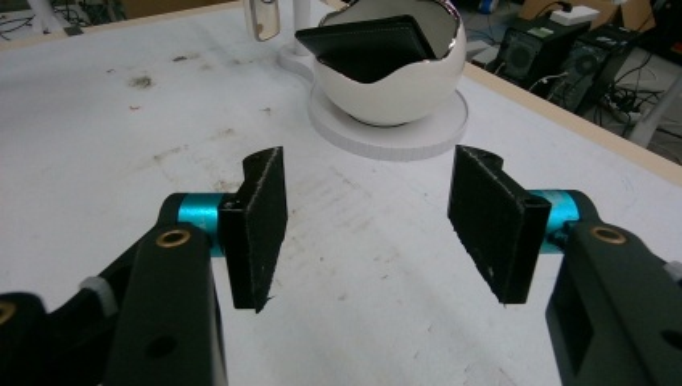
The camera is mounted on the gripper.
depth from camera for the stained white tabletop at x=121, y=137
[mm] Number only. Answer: 327
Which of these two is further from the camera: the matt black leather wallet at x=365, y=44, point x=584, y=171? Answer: point x=584, y=171
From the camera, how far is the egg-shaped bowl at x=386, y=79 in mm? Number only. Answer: 268
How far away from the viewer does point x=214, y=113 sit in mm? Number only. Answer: 360
